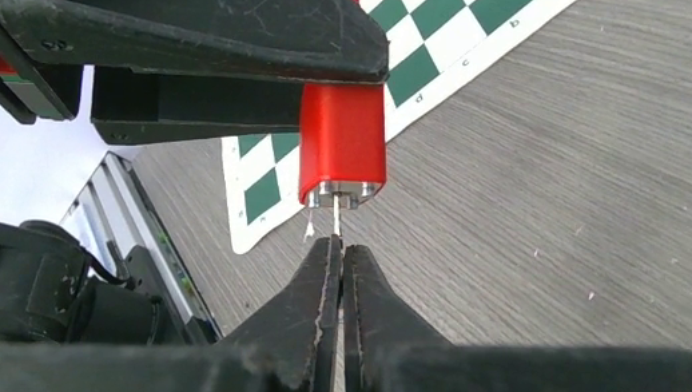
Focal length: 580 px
Check whether the distance from the camera to the surface at [458, 131] is below 400 millimeters.
yes
the surface at [512, 130] vs the surface at [183, 111], which is further away
Reply in plain English.
The surface at [512, 130], by depth.
Which one's further back, the surface at [357, 301] or the surface at [219, 214]? Reply in plain English.
The surface at [219, 214] is farther.
Is the surface at [148, 292] nearer the camera than the surface at [572, 189] is?
no
Estimate the real-world distance between the surface at [512, 130] and the surface at [219, 214]. (Unit: mm) No need to be exact. Reply in plain English.
Best guess: 263 millimeters.
how far is the surface at [357, 301] from the surface at [458, 131] in real life
(Unit: mm) No need to be exact. Reply in plain English.
Close to 259 millimeters.
